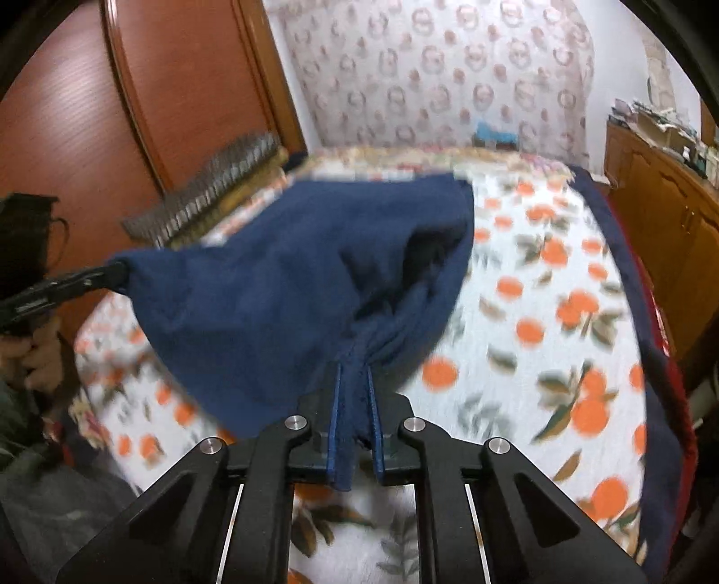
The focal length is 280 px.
**Question:** For pixel (453, 360) and pixel (266, 154), which is farther from the camera?
**Answer:** pixel (266, 154)

**Question:** Work out how far pixel (138, 226) is from the camera's viewpoint. (in centimetres)
**Answer:** about 35.7 centimetres

**Question:** Depth estimate for pixel (162, 209), please. (in centimetres)
**Answer:** about 41.5 centimetres

**Question:** Which one is closer up, pixel (414, 387) or pixel (189, 93)?
**Answer:** pixel (414, 387)

**Question:** Pixel (394, 440) is how far from the camera? (in centimetres)
**Answer:** about 7.1 centimetres

**Question:** how far between pixel (162, 209) and pixel (453, 360)
(in centimetres)
**Answer:** about 53.4 centimetres

